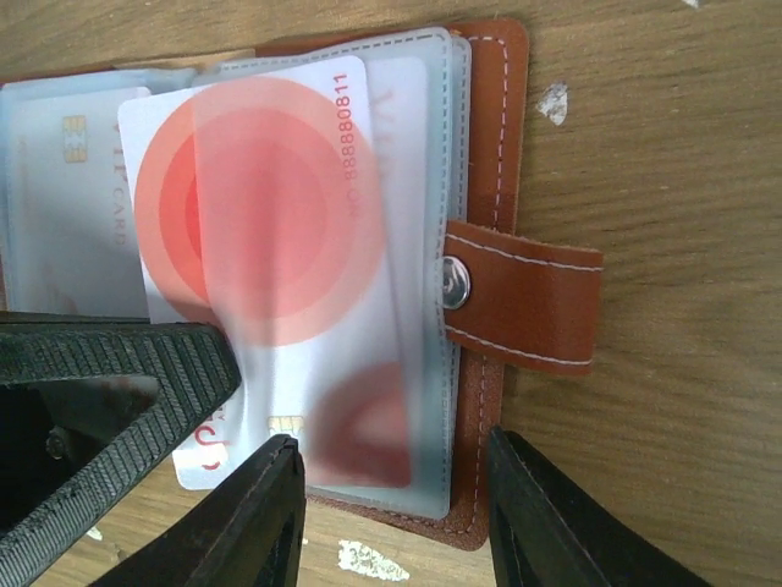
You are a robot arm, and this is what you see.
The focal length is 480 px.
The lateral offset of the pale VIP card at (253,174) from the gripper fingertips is 2.8 cm to the left.
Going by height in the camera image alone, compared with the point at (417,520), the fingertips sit higher.
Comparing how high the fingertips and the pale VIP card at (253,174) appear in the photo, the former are lower.
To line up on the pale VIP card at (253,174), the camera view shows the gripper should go up.
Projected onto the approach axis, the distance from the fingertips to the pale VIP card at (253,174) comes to 2.5 cm.
